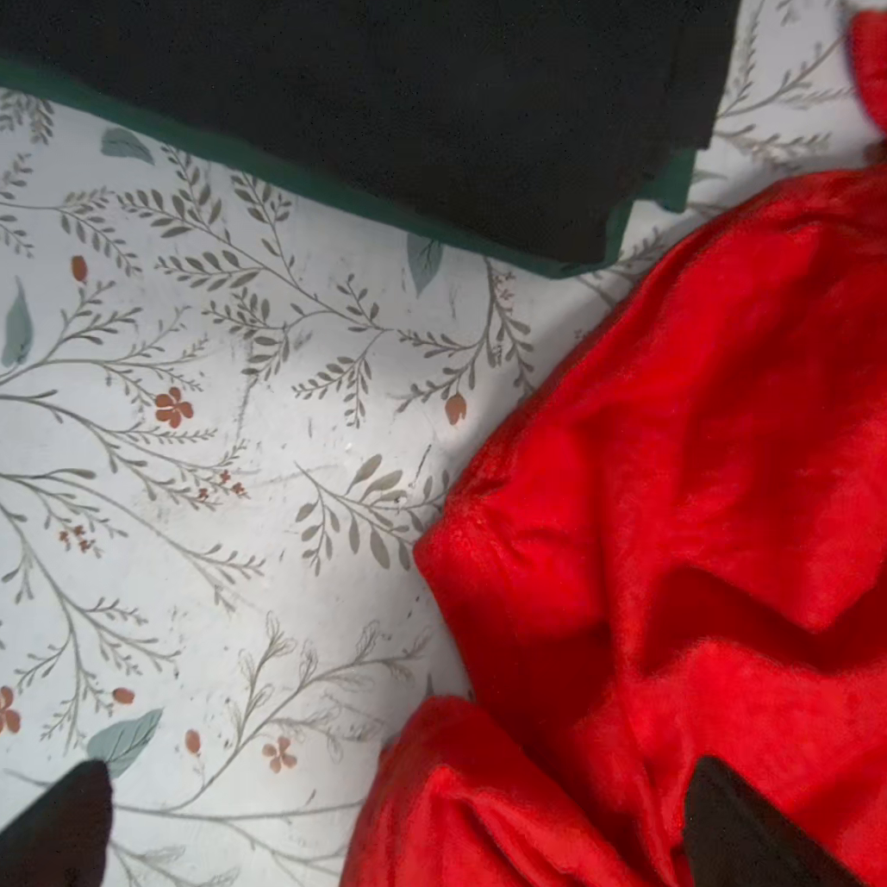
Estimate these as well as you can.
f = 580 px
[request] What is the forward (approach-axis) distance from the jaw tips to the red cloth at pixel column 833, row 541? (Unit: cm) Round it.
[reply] roughly 9 cm
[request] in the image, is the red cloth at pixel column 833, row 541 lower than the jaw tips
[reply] no
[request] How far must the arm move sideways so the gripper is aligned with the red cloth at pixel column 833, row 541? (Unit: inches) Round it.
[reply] right by 6 in
